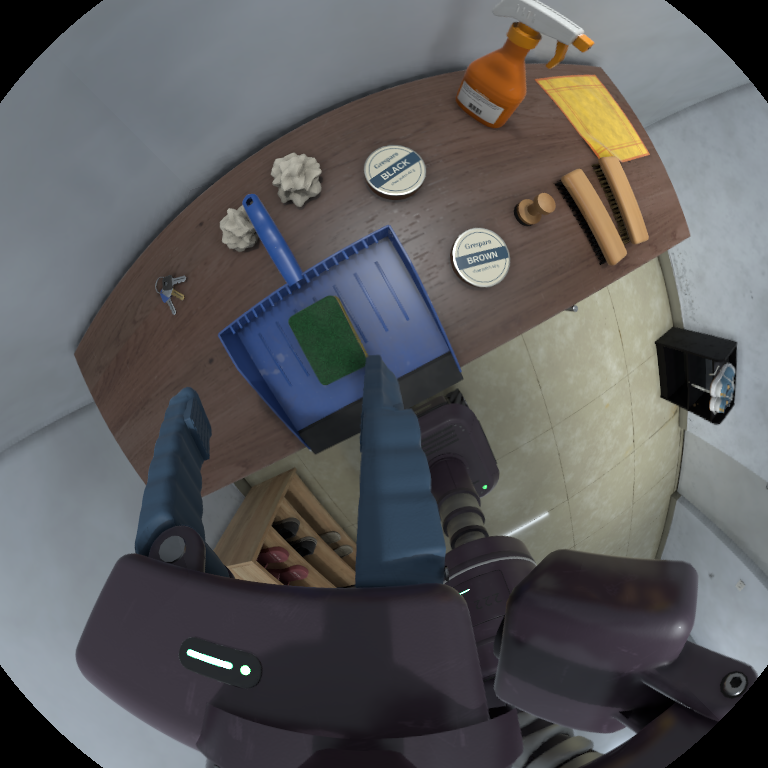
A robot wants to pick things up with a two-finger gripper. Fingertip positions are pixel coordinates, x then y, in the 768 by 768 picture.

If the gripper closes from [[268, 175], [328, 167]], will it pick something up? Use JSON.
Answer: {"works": true}

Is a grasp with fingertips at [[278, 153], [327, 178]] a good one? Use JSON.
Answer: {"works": true}

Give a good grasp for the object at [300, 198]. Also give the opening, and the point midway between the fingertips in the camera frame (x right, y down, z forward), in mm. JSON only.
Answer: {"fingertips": [[293, 208], [300, 150]], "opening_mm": 87, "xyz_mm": [-111, -261, 287]}

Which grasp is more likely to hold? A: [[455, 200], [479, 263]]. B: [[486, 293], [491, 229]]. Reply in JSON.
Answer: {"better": "B", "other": "finger_hits_object"}

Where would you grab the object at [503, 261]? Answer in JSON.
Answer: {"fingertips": [[462, 228], [492, 290]]}

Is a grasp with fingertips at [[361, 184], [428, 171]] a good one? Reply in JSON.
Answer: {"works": true}

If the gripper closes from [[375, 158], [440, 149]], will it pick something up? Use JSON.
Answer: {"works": false, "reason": "finger_hits_object"}

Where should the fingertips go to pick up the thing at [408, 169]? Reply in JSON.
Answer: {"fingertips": [[359, 173], [429, 179]]}

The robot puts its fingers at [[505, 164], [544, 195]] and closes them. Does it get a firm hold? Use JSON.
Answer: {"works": false, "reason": "slips"}

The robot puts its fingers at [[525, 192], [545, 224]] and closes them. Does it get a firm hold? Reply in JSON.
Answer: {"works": true}

